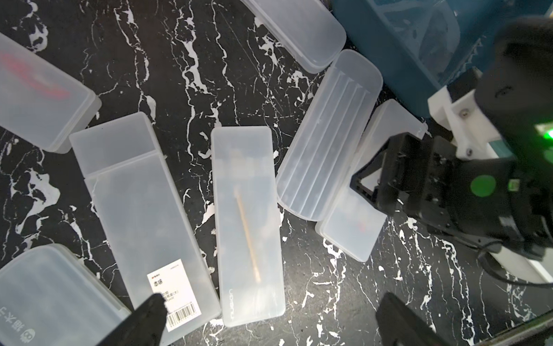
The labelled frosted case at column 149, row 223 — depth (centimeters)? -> 22.8 cm
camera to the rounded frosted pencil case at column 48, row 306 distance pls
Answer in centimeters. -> 20.8 cm
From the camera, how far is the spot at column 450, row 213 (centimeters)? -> 17.3 cm
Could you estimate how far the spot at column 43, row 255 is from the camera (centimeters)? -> 21.3 cm
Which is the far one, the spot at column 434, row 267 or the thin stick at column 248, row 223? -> the spot at column 434, row 267
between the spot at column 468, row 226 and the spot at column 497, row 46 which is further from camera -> the spot at column 468, row 226
